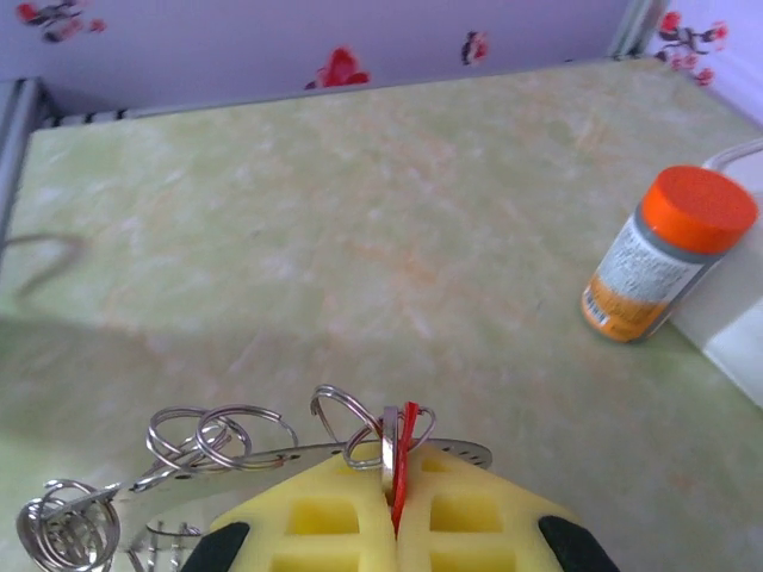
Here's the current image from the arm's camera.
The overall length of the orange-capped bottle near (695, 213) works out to 11.4 centimetres.
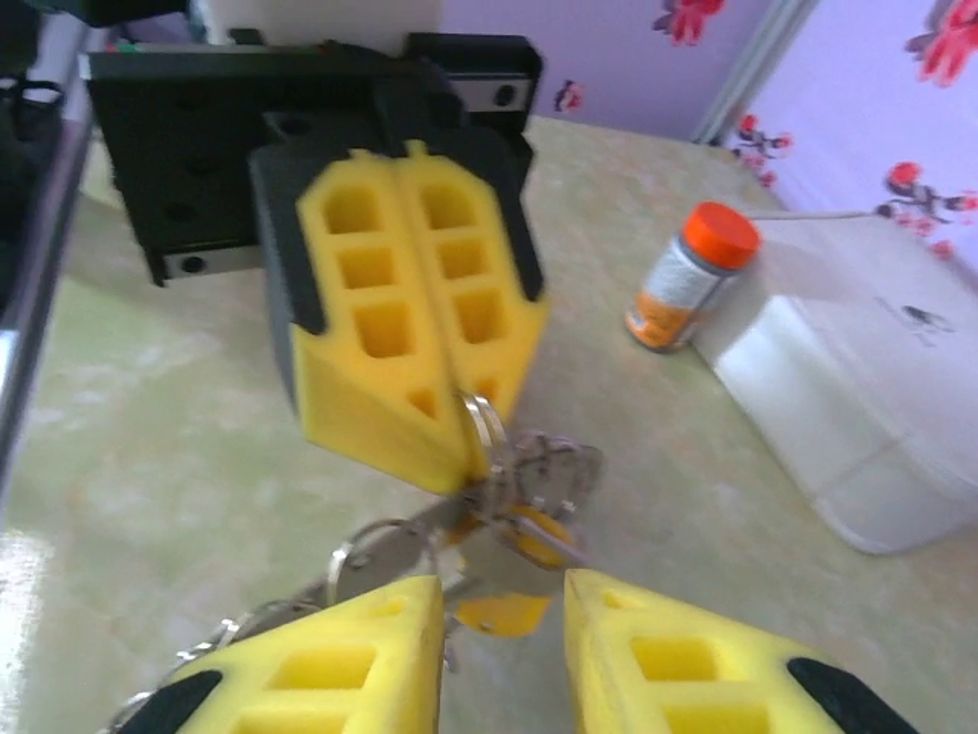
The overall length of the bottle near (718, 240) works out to 11.5 centimetres.
